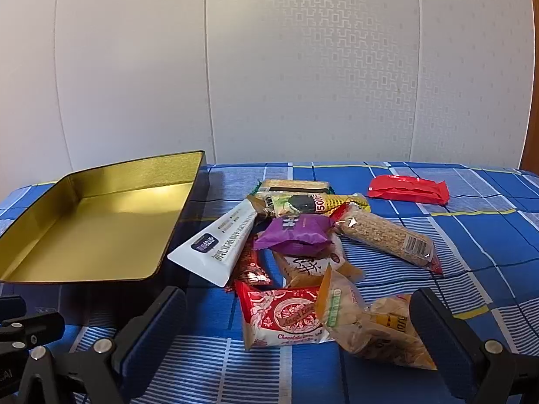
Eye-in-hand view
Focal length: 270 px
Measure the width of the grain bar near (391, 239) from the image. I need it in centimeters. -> Roughly 2.8 centimeters
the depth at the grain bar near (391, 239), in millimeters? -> Roughly 225 millimeters
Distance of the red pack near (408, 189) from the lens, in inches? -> Roughly 13.3 inches
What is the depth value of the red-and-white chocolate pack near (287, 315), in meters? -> Roughly 0.164 meters
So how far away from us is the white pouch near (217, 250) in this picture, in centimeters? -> Roughly 19.4 centimeters
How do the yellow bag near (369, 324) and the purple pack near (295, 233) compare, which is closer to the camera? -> The yellow bag
